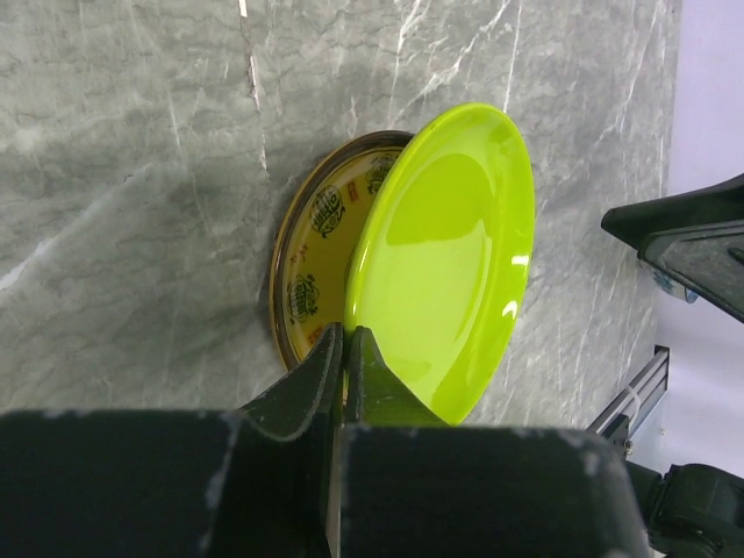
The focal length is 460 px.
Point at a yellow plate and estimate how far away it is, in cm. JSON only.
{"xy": [327, 215], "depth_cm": 21.6}
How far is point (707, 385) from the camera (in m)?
0.676
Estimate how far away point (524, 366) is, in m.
0.383
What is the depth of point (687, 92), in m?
0.589
